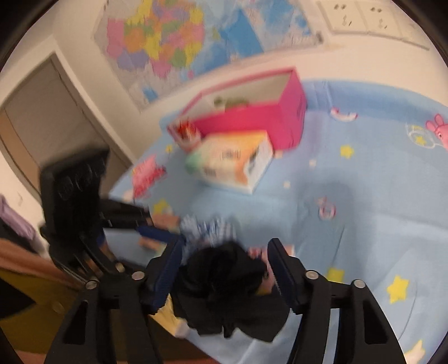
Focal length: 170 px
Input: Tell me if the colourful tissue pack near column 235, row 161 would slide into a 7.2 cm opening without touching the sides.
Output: Nope
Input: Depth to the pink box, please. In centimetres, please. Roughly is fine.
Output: 20 cm
